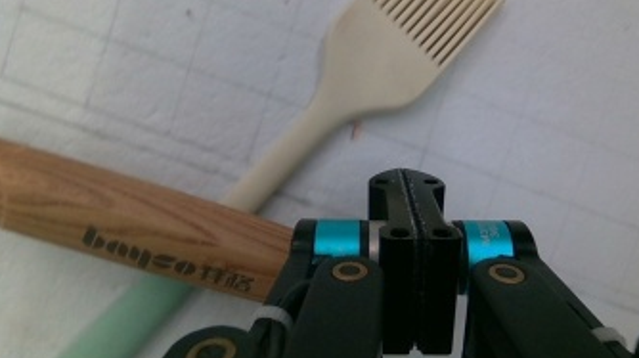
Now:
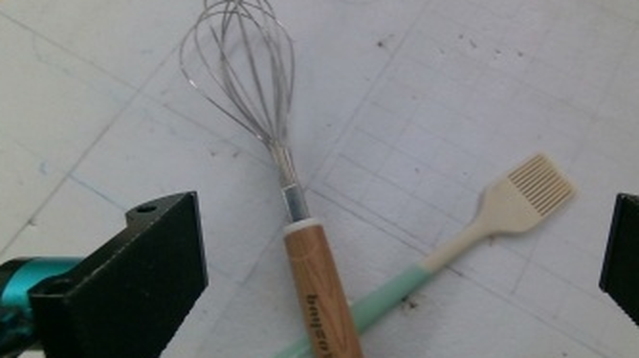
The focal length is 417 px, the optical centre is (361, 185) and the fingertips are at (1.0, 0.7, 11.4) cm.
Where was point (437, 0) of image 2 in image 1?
out of view
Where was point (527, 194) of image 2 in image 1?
[407, 25]
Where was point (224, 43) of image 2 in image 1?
out of view
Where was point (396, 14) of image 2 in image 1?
out of view
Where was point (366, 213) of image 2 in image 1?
[108, 123]
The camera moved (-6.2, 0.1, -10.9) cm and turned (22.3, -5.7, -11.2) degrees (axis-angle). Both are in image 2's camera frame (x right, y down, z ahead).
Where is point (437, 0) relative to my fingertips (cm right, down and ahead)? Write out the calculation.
Same point in image 1: out of view, so can't triangulate
Depth by eye ≈ 27.7 cm
Right of the camera = (x - centre x) × depth / focal length = (437 - 361) × 27.7 / 417 = 5.0 cm
Down from the camera = (y - centre y) × depth / focal length = (0 - 185) × 27.7 / 417 = -12.3 cm
Offset = (right, down, depth) - fingertips = (5.0, -12.3, 27.7) - (1.0, 0.7, 11.4) = (4.0, -13.0, 16.3) cm
Between the fingers? no
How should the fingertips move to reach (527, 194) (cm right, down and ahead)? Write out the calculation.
Same point in image 1: (407, 25)
Lens distortion: small
With the camera's turn undone = (407, 25) rotated by (-22.3, 5.7, 11.2) degrees = (459, 208)
Disparity in x = 459 - 527 = -68 px
Pixels from centre = 459 - 361 = 98 px
Depth = (focal length × move right - pixels from centre × move ahead) / disparity = (417 × (-6.2) - 98 × (-10.9)) / (-68) = (-2585.4 - (-1068.2)) / (-68) = -1517.2 / (-68) = 22.3 cm
Right of the camera = (x - centre x) × depth / focal length = (527 - 361) × 22.3 / 417 = 8.9 cm
Down from the camera = (y - centre y) × depth / focal length = (194 - 185) × 22.3 / 417 = 0.5 cm
Offset = (right, down, depth) - fingertips = (8.9, 0.5, 22.3) - (1.0, 0.7, 11.4) = (7.9, -0.2, 10.9) cm
Between the fingers? no
